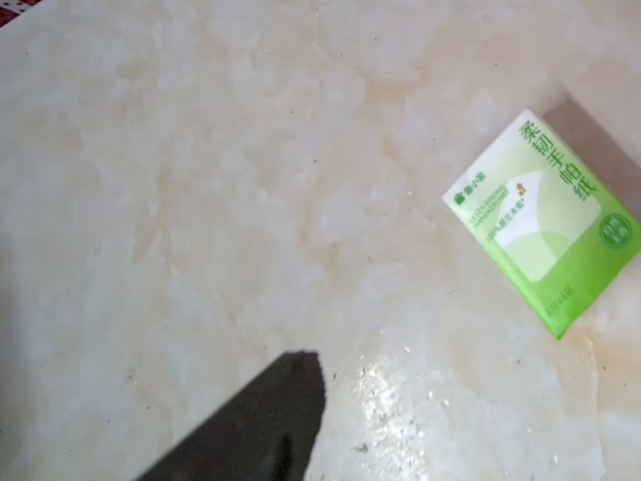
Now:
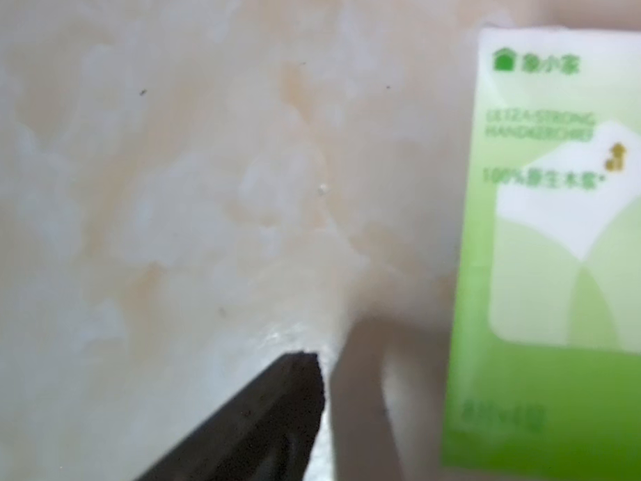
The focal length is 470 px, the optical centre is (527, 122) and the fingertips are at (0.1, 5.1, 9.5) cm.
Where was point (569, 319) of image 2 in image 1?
[551, 251]
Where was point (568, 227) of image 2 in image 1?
[527, 226]
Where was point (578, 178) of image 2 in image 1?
[516, 208]
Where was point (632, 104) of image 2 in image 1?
[510, 167]
